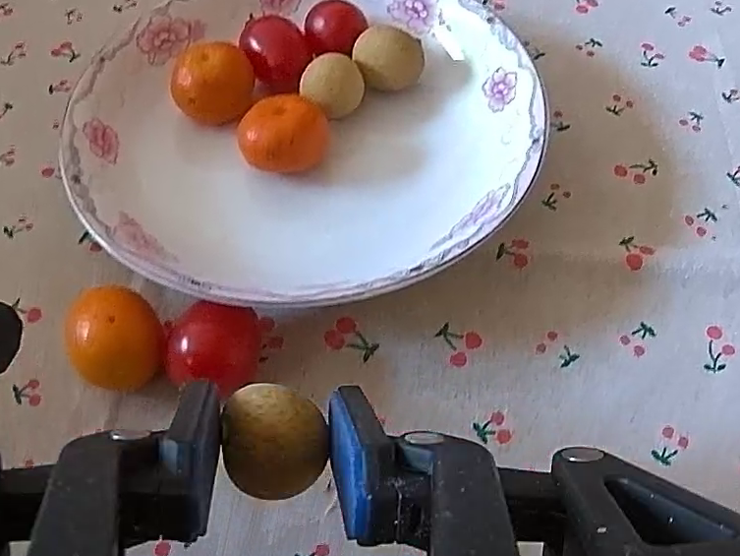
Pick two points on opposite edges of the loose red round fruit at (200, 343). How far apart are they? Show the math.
Real size ≈ 3.0 cm
Endpoints: (168, 335), (261, 359)
Apparent size = √((261 - 168)² + (359 - 335)²) = 96 px
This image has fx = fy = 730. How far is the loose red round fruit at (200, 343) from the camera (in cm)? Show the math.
Distance = focal length × real size / apparent size = 730 × 3.0 / 96 = 22.8 cm
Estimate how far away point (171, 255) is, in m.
0.257
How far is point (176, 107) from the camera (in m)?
0.311
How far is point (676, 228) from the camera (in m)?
0.251
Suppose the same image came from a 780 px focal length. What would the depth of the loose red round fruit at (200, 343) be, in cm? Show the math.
Distance = focal length × real size / apparent size = 780 × 3.0 / 96 = 24.4 cm
